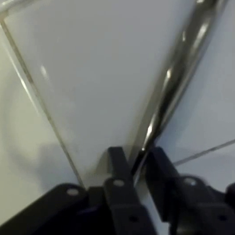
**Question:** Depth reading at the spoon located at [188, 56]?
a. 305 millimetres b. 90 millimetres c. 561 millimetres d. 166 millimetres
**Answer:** d. 166 millimetres

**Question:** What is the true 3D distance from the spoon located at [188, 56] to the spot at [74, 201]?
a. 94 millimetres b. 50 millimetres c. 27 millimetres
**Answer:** a. 94 millimetres

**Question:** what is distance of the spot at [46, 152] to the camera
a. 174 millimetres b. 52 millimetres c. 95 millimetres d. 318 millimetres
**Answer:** a. 174 millimetres

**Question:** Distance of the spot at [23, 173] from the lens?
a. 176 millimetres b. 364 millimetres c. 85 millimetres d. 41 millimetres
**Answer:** a. 176 millimetres

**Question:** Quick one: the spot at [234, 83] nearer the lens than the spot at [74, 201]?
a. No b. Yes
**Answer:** a. No

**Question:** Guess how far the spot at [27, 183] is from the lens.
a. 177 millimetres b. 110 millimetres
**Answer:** a. 177 millimetres

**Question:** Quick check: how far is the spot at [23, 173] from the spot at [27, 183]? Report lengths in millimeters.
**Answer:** 6 millimetres

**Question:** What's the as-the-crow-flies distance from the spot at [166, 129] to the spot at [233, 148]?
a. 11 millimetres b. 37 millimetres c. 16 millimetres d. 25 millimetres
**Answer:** b. 37 millimetres

